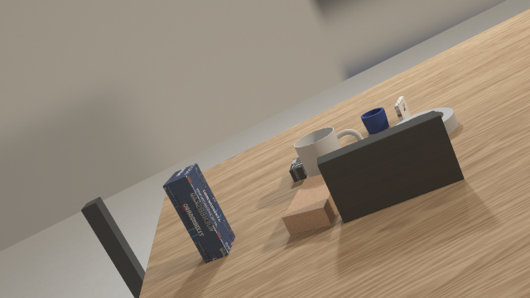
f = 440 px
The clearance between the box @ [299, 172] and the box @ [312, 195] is 3 inches.
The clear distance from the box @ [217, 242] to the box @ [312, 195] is 4 inches.
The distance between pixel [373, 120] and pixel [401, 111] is 2 inches.
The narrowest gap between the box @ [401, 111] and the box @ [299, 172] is 8 inches.
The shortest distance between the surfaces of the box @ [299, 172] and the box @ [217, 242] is 7 inches.
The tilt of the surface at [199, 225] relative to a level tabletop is 90°.
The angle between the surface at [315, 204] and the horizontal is 0°.
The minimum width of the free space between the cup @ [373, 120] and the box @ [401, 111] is 1 inch.
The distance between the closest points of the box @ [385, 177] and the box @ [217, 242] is 7 inches.
